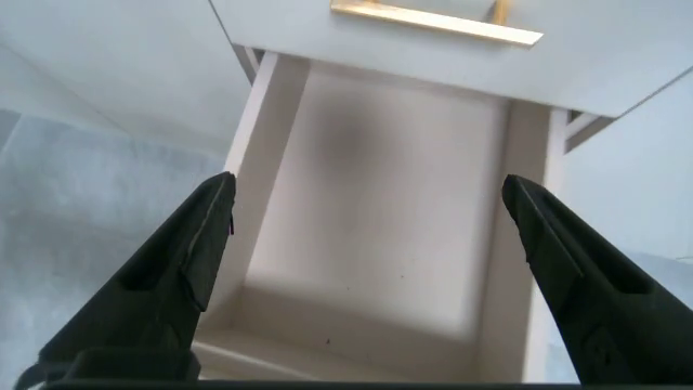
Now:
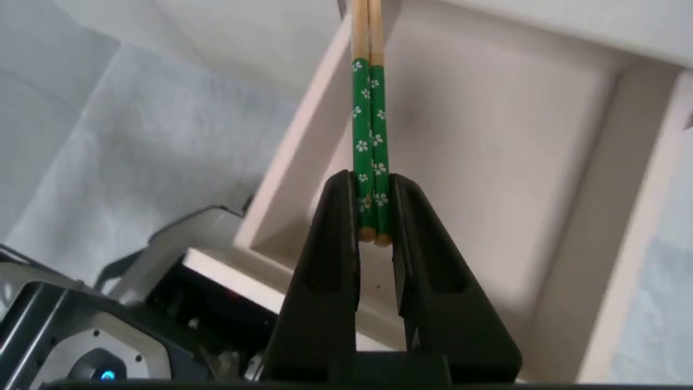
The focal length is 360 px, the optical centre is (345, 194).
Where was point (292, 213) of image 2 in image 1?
[233, 282]
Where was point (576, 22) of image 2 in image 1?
[461, 78]
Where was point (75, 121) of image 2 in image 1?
out of view
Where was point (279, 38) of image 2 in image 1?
[195, 103]
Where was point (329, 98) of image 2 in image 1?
[250, 165]
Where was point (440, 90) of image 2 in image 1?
[359, 137]
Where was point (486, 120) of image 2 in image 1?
[405, 161]
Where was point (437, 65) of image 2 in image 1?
[353, 114]
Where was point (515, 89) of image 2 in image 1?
[426, 129]
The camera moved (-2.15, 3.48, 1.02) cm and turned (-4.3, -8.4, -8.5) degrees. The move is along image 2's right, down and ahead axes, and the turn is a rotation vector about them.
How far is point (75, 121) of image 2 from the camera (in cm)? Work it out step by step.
Match in image 1: out of view, so can't triangulate
Estimated depth: about 105.6 cm
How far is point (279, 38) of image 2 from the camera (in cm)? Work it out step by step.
Match in image 1: (195, 103)
Lens distortion: small
Corrected for the turn = (195, 103) rotated by (4.3, 8.4, 8.5) degrees = (267, 62)
Parallax in y = 62 - 38 = 24 px
Pixels from centre = 62 - 194 = -132 px
Depth = (focal length * move down - pixels from centre * move ahead) / parallax = (360 * 3.48 - (-132) * 1.02) / 24 = (1252.8 - (-134.64)) / 24 = 1387.44 / 24 = 57.8 cm
